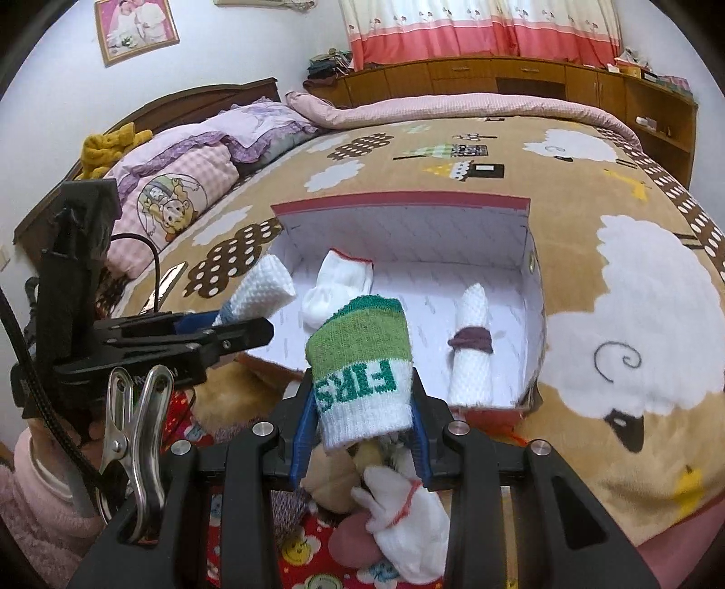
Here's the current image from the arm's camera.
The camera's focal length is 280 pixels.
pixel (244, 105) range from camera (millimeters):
1477
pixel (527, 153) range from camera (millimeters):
485
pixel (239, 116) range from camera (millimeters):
939
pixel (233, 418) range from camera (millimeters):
238
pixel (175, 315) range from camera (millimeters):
179
